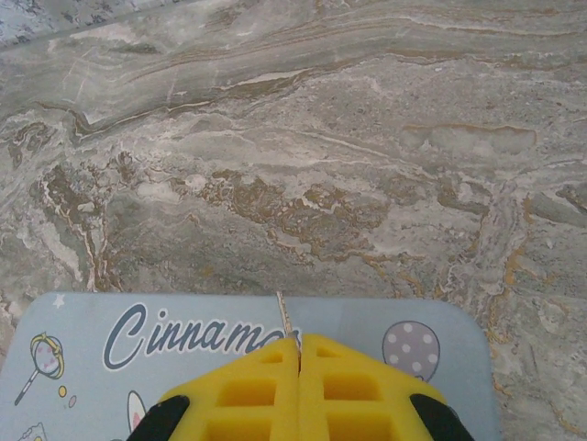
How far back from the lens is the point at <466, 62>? 21.8 cm
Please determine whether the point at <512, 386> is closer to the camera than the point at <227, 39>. yes
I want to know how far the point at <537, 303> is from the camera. 15.9 cm
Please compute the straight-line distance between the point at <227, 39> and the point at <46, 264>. 22.3 cm
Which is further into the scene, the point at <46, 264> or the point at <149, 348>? the point at <46, 264>
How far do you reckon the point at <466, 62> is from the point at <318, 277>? 16.0 cm
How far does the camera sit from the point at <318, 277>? 19.4 cm
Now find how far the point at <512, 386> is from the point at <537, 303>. 3.8 cm
